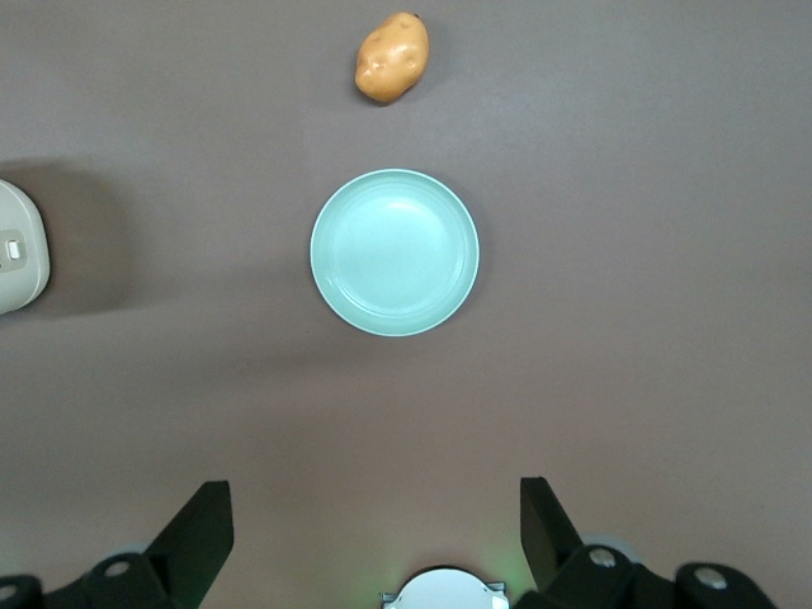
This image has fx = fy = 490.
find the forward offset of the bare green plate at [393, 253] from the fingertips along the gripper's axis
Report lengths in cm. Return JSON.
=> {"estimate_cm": 44.2}
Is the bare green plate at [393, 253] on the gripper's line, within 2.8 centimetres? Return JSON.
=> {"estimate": false}
